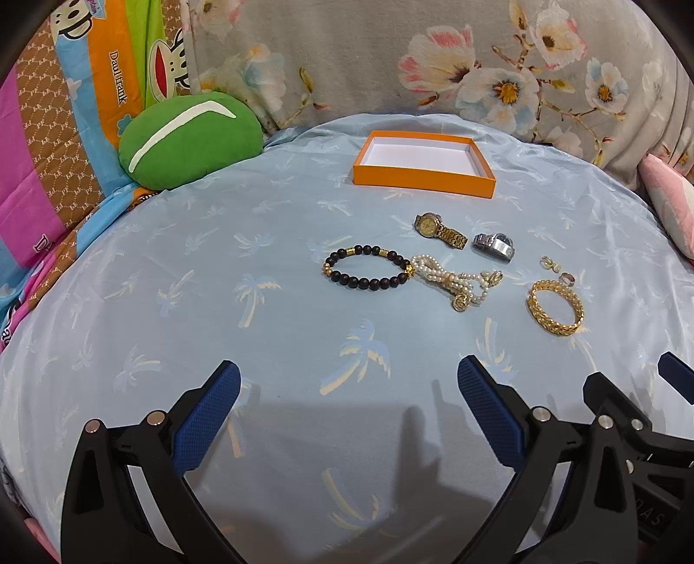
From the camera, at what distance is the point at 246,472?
104 mm

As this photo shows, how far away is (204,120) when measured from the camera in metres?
0.45

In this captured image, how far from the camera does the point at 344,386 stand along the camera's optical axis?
0.14m

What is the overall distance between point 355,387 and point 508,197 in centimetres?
36.0

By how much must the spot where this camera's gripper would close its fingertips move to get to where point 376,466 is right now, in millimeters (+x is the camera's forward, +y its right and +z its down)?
(-23, 15, 56)

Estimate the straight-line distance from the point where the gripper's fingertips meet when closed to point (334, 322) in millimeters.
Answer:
50

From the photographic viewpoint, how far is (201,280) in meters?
0.22

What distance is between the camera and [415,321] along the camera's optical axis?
177 mm

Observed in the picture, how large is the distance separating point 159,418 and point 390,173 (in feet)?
1.18

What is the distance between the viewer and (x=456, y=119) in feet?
1.52

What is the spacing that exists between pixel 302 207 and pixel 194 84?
1.944 ft

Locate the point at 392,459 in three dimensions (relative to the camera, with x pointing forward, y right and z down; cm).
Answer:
(11.0, 2.3, 8.8)

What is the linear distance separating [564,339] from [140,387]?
31.4 cm

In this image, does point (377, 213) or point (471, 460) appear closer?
point (471, 460)

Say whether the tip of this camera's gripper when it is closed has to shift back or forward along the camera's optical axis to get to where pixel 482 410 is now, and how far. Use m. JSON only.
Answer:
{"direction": "back", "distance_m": 0.049}

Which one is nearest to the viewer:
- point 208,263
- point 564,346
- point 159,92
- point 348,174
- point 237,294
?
point 564,346

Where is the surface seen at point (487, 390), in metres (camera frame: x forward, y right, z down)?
(0.080, 0.050, 0.039)

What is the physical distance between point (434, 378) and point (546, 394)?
0.258 ft

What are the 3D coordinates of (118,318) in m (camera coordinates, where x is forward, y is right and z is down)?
(0.186, -0.220, 0.035)

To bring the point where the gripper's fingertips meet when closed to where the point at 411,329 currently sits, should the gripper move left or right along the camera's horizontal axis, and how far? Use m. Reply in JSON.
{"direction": "right", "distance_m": 0.043}

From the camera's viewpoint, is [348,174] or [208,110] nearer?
[348,174]

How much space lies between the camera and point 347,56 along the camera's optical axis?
436 mm

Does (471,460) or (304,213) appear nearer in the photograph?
(471,460)

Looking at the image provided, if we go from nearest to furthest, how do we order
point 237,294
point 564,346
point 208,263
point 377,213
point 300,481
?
point 300,481
point 564,346
point 237,294
point 208,263
point 377,213

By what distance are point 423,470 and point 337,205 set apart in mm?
285

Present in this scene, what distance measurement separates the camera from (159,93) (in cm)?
43.2

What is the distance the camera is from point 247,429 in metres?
0.12
